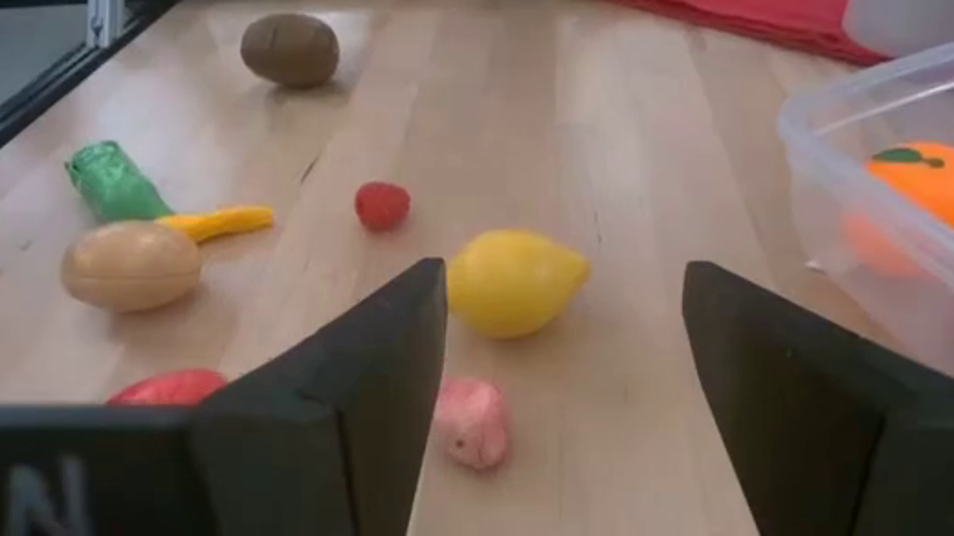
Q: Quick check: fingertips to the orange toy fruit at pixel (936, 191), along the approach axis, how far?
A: I'd say 11.7 cm.
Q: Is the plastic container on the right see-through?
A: Yes, it's translucent.
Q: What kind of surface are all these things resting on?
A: They're resting on a light wooden tabletop.
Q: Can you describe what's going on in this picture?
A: A dark gripper's two fingers reach over a table scattered with small objects, including a yellow toy lemon, a red raspberry-like piece, a pink lump and brown and tan egg-shaped items. A clear plastic container on the right holds something orange with a green leaf mark. Red material lies at the back.
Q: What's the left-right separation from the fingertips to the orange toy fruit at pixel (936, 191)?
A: Estimate: 15.3 cm right.
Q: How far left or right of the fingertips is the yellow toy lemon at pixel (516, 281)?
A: Approximately 0.7 cm left.
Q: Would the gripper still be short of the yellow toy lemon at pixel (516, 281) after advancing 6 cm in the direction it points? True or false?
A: true
